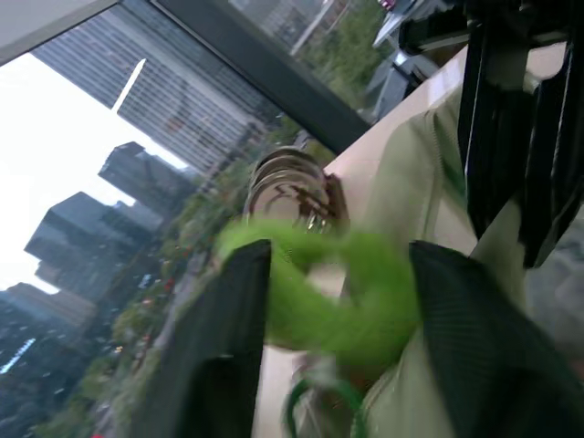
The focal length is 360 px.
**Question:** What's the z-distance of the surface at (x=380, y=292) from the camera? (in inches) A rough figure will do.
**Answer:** About 4 inches.

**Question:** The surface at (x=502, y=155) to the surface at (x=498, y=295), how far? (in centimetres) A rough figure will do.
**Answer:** About 5 centimetres.

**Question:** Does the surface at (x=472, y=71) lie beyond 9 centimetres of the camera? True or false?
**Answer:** True.

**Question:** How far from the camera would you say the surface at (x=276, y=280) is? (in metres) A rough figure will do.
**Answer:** About 0.10 metres.

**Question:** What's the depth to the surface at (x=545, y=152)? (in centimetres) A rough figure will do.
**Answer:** About 9 centimetres.

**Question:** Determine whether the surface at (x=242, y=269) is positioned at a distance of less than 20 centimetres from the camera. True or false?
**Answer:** True.

